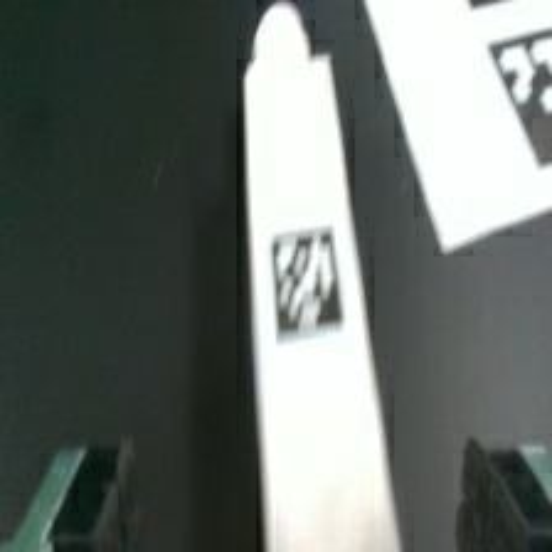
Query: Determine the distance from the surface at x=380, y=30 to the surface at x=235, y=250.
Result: Straight line: 10.5 cm.
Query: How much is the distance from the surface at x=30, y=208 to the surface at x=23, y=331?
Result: Roughly 3.4 cm in a straight line.
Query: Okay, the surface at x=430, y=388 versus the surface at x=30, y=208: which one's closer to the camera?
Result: That would be the surface at x=430, y=388.
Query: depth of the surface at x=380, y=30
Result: Somewhere near 19.9 cm.
